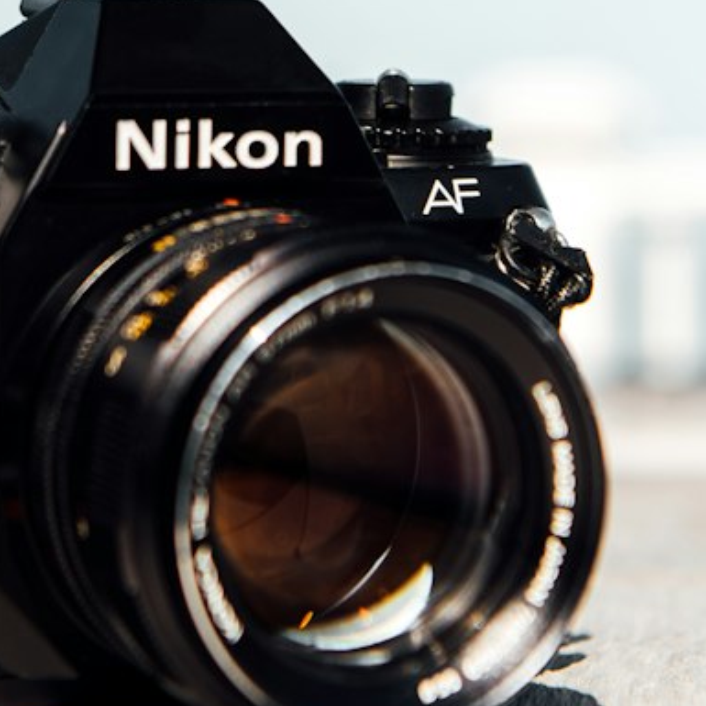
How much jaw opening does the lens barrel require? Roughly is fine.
3 inches
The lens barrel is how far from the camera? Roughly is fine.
18 inches
